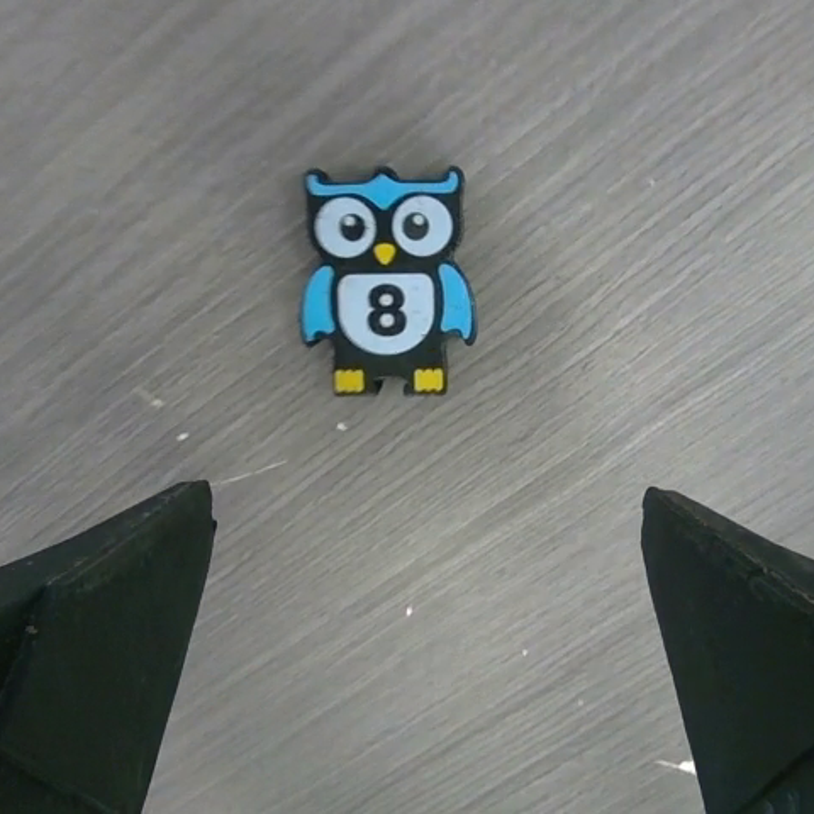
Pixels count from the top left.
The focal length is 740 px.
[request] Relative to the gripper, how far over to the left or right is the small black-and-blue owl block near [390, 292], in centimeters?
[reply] Close to 1.1 cm to the left.
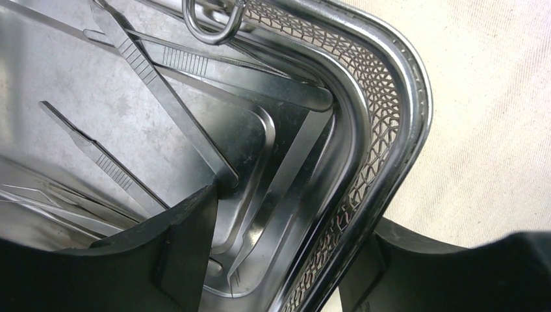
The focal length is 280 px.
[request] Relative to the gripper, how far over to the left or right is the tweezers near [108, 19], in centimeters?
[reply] Close to 8.0 cm to the left.
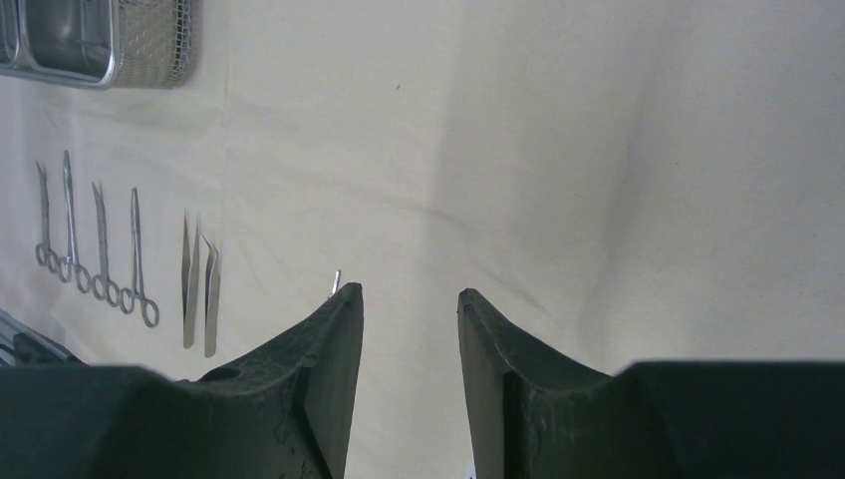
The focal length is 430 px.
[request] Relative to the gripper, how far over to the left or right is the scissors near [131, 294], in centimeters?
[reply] Close to 30.0 cm to the left.
